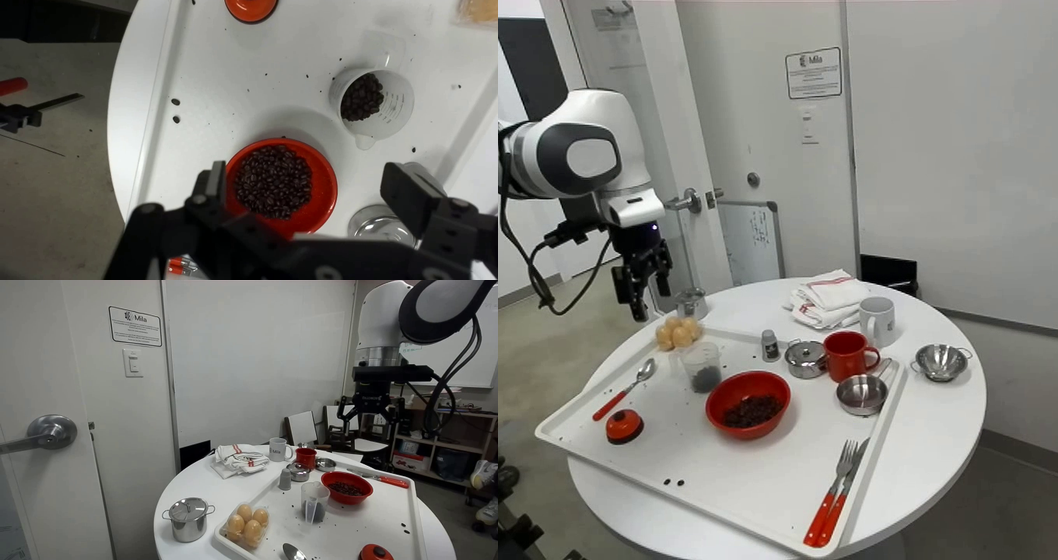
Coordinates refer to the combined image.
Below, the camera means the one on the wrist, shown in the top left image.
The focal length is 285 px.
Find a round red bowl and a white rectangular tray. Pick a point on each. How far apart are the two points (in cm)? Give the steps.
Round red bowl: at (324, 186), depth ≈ 42.1 cm
White rectangular tray: at (218, 70), depth ≈ 40.1 cm
Gap across the image ≈ 22.8 cm
Depth gap = 42.1 - 40.1 = 2.0 cm
Distance = √(gap across the image² + depth gap²) = √(22.8² + 2.0²) = 22.9 cm
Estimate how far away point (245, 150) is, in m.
0.379
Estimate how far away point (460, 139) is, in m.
0.414
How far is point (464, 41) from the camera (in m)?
0.381
